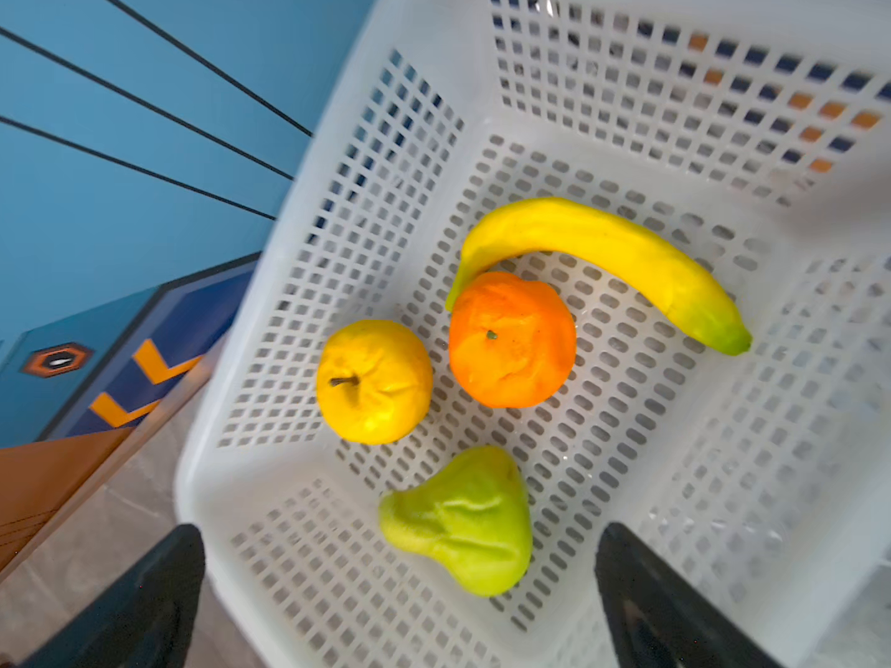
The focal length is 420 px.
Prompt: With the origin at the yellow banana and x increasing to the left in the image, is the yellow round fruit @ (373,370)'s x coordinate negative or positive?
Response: Positive

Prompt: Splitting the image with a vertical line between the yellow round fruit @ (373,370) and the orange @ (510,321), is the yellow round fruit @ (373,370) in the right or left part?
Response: Left

